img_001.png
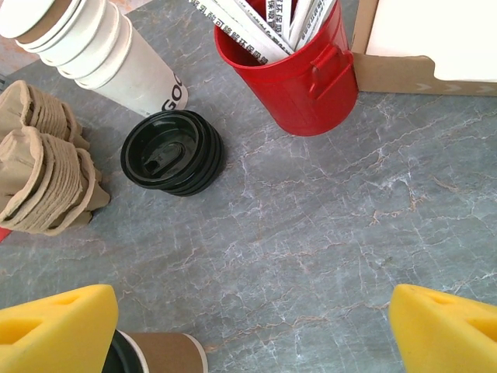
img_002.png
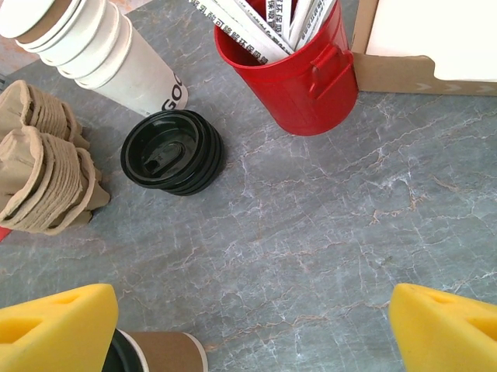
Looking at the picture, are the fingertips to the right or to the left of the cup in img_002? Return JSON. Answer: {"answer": "right"}
